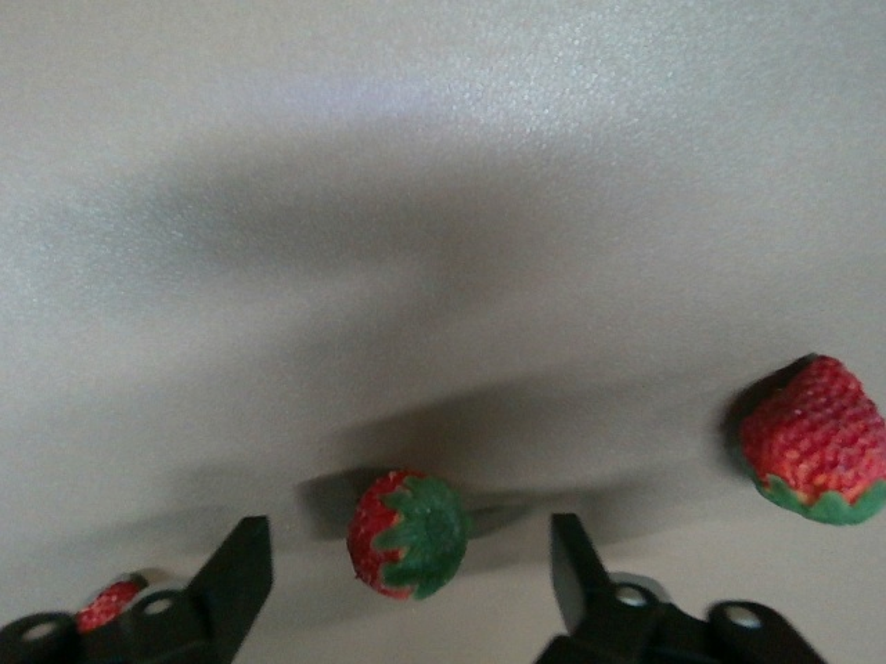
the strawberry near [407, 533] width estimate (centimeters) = 3.0
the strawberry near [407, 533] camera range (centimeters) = 13.4
